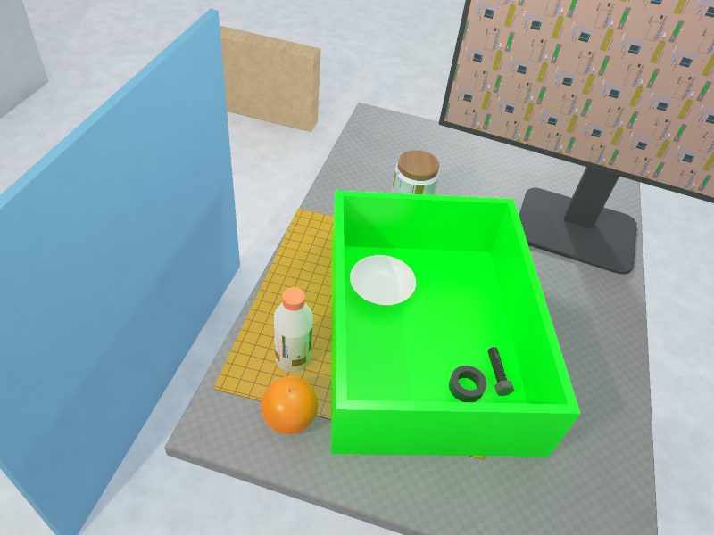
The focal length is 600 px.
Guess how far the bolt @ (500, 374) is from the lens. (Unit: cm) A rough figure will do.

about 88 cm

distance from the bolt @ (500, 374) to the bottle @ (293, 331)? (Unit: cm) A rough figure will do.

about 32 cm

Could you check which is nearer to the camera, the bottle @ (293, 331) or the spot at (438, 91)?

the bottle @ (293, 331)

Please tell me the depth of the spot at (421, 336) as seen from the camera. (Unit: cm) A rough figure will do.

about 94 cm

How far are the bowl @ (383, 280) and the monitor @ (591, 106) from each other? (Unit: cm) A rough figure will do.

about 44 cm

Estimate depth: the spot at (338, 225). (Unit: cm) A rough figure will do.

about 92 cm

